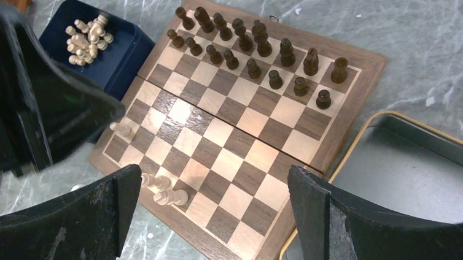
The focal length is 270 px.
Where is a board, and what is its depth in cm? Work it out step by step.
Location: (274, 118)
Endpoints: (172, 228), (285, 25)
Size in the image = sqrt((285 - 172)^2 + (228 - 25)^2) = 232 px
Real size: about 28.5 cm
Depth = focal length * real size / size in the image = 270 * 28.5 / 232 = 33.2 cm
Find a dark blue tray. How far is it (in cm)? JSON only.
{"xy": [131, 54], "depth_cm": 36.7}
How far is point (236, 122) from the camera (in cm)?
32.1
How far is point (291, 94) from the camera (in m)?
0.307
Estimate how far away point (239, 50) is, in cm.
34.4
